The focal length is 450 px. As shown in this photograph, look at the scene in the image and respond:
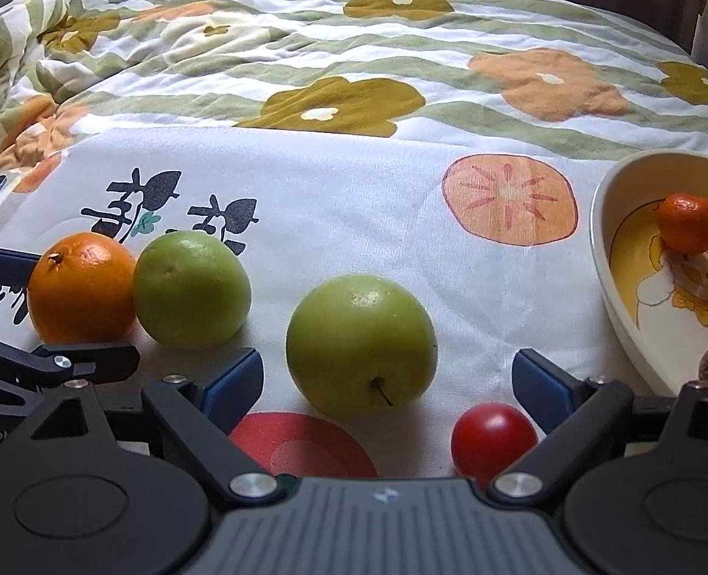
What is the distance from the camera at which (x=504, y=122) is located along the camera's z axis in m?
0.59

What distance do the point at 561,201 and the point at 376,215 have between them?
0.11m

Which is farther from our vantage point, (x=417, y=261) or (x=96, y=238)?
(x=417, y=261)

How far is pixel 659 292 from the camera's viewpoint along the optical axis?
0.620 ft

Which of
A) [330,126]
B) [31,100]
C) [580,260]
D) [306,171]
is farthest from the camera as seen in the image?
[31,100]

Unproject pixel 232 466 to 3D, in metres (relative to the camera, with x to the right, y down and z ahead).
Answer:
(-0.019, 0.028, 0.065)

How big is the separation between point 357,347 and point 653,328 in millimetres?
143

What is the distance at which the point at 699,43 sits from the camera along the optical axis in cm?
89.7

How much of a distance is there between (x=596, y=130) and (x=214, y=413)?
0.68m

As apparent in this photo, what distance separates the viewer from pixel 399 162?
267mm

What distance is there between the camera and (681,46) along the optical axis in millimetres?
951

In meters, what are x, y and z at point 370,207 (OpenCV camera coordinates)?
(0.009, -0.044, 0.244)

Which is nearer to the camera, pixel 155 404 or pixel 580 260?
pixel 155 404

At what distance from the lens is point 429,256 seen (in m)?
0.22

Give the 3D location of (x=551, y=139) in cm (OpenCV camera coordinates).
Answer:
(27.7, -20.5, 56.8)

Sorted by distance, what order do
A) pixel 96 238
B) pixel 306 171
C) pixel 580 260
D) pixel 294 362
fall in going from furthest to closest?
1. pixel 306 171
2. pixel 580 260
3. pixel 96 238
4. pixel 294 362

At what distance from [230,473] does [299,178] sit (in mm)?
220

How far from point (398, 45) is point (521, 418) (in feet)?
2.58

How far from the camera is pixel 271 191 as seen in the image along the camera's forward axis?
25.7 cm

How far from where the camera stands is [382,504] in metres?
0.06

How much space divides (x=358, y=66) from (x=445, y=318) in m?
0.64

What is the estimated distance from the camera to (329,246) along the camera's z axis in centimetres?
22.8
